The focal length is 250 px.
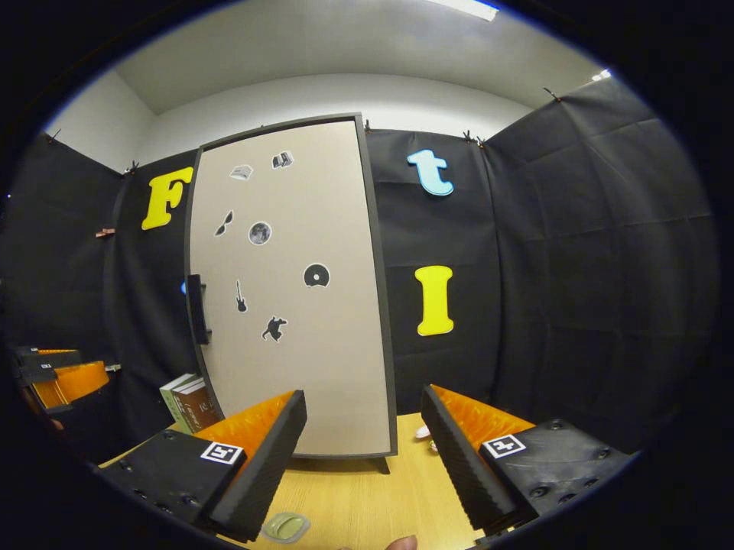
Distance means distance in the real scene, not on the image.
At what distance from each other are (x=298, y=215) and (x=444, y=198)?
711mm

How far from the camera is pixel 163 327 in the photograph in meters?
0.694

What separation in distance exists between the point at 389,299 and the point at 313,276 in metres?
0.531

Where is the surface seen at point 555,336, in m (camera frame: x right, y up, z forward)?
(0.658, -0.235, 0.638)

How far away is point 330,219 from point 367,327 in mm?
193

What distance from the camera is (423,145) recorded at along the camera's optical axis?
0.900 metres

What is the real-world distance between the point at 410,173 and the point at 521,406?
117.6 cm

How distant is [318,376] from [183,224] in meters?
0.844

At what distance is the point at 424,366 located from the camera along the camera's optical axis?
0.864 meters

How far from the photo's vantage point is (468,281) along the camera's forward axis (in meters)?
0.896

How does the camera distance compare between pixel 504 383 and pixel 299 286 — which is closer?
pixel 299 286

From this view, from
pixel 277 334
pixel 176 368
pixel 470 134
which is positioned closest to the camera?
pixel 277 334

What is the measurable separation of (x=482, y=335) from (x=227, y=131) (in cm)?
156.7

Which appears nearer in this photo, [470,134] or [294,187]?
[294,187]

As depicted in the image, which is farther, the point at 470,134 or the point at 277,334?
the point at 470,134

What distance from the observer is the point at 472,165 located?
0.932 m

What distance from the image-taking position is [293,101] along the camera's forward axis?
0.930 meters

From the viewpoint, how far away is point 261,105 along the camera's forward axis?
2.940 ft

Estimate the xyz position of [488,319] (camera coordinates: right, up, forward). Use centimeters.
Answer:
(49.9, -20.4, 90.1)

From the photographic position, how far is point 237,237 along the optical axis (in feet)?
1.165

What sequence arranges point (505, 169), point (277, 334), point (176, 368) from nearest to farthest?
point (277, 334), point (176, 368), point (505, 169)

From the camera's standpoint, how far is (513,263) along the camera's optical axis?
0.852 meters

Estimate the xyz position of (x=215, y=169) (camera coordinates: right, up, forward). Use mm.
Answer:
(-291, 237, 366)
